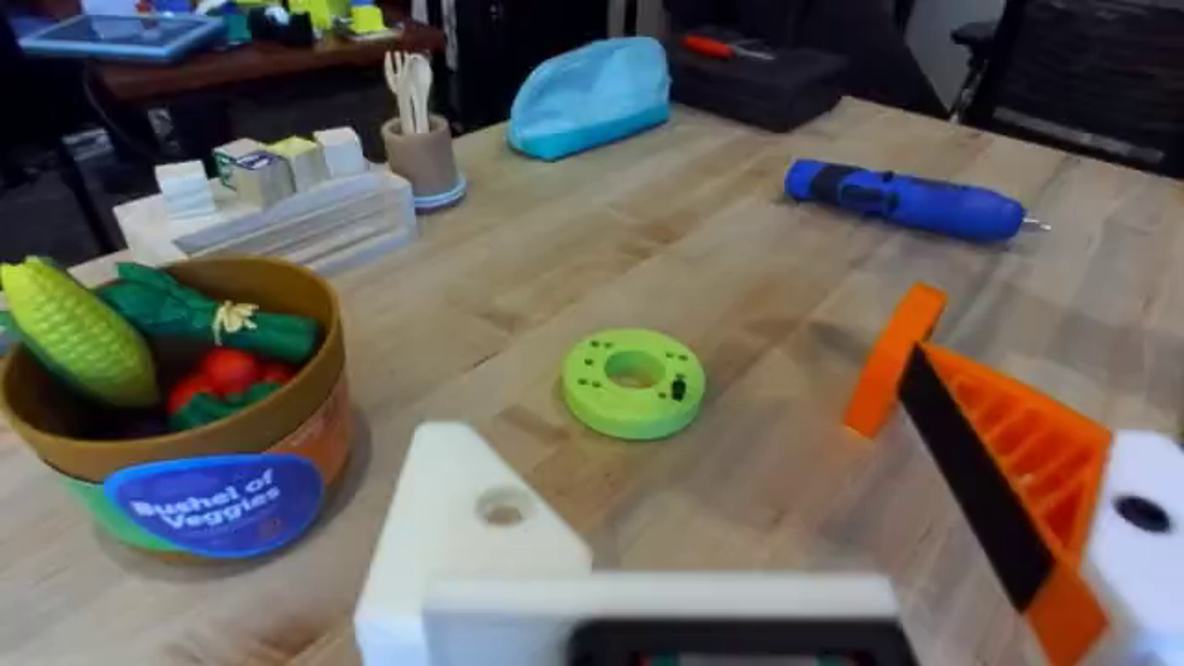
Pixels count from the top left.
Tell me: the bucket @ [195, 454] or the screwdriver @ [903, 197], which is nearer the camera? the bucket
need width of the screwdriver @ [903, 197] 44 mm
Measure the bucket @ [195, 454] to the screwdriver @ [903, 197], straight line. 581 mm
